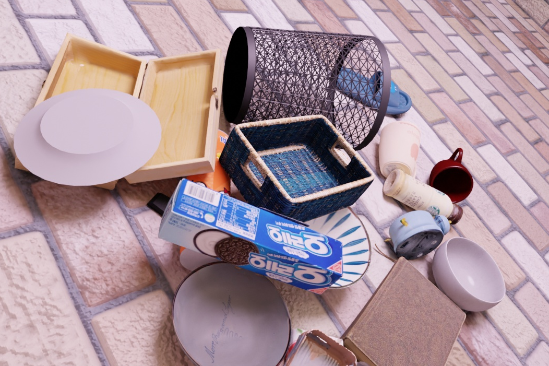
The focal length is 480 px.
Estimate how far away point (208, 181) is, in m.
0.64
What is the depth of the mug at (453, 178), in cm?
101.6
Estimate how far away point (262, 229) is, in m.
0.56
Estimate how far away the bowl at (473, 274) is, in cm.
84.7
